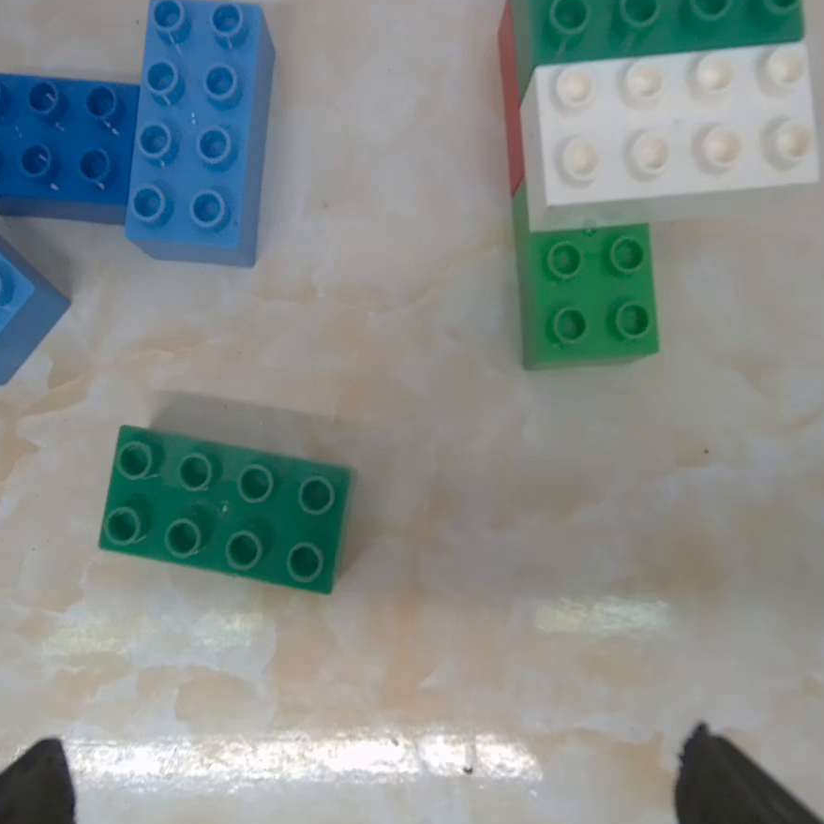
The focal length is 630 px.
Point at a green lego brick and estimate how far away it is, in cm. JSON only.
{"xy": [217, 507], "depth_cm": 17.0}
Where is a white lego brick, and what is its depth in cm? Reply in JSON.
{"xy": [641, 132], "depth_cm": 15.3}
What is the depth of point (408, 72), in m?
0.197
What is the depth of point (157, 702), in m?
0.190
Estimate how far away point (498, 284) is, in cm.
19.3
